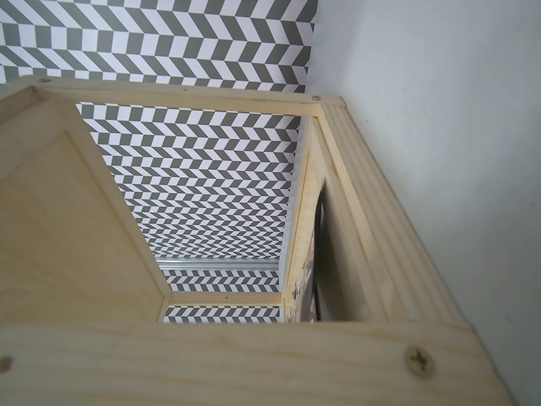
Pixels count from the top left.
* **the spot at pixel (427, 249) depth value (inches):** 3.1
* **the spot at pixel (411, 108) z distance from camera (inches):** 3.6
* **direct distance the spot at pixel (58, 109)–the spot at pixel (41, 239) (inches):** 3.3
